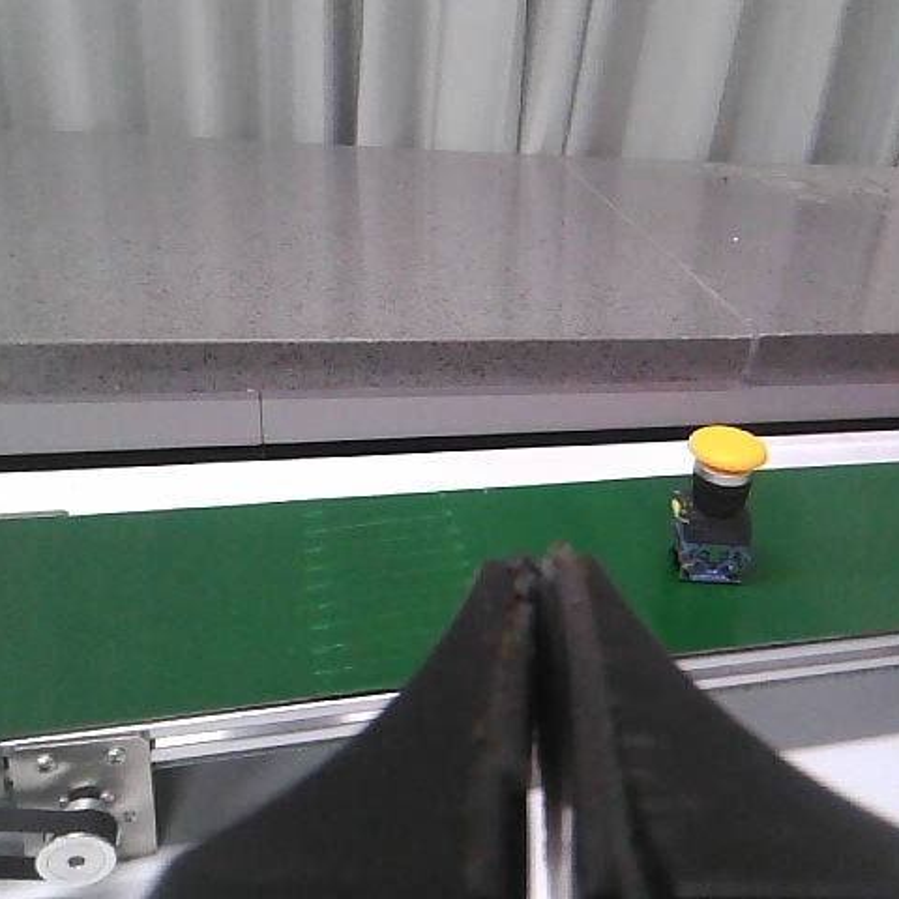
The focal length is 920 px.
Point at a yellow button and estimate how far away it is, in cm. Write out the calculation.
Location: (733, 450)
Edges: (692, 449), (766, 449)
Size in pixels = 766 − 692 = 74 px
Real size ≈ 3.6 cm
Depth = focal length × real size ÷ size in pixels = 920 × 3.6 ÷ 74 = 44.8 cm
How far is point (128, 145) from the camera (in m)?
1.099
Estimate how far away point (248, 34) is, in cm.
115.9
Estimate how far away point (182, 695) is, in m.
0.373
